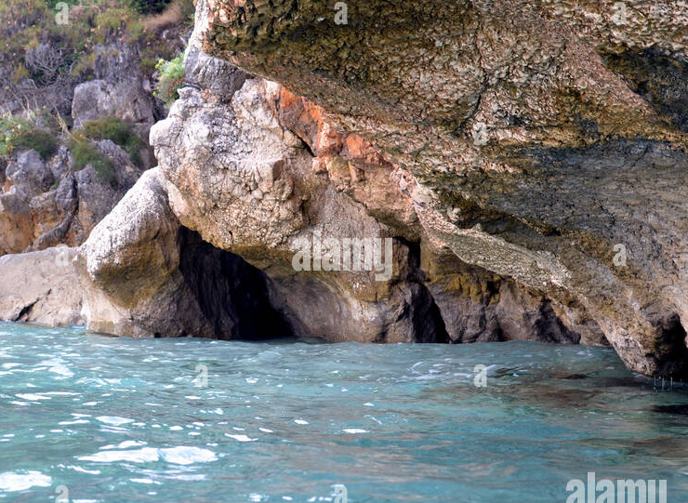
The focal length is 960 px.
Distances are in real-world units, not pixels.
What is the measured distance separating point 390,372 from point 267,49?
3770mm

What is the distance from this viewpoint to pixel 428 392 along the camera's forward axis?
280 inches

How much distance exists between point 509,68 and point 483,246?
2.71 metres

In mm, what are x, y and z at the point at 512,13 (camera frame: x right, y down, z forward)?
(856, -1205, 4932)

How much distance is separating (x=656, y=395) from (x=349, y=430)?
2.71 m

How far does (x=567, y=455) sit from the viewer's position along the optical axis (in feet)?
16.3

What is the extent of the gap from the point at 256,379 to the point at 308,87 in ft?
9.82

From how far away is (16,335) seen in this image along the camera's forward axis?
11736 millimetres

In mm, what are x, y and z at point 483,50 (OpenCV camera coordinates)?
(760, -1087, 5267)

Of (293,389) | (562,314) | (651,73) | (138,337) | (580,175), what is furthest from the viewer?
(138,337)

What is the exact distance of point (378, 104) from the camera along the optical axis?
5885 millimetres

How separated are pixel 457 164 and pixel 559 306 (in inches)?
156

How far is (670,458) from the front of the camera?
491 cm

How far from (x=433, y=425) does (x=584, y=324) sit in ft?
14.1

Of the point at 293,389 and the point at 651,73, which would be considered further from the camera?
the point at 293,389

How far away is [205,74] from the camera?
11193 mm

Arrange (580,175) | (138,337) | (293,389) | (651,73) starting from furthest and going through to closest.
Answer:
(138,337) > (293,389) > (580,175) > (651,73)

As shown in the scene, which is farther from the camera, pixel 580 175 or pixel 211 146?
pixel 211 146

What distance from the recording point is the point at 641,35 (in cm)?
449

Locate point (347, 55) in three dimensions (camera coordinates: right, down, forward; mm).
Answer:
(18, -1098, 5442)

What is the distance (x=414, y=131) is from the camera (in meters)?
6.13

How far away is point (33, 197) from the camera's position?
15.8 m

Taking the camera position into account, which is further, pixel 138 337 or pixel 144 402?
pixel 138 337
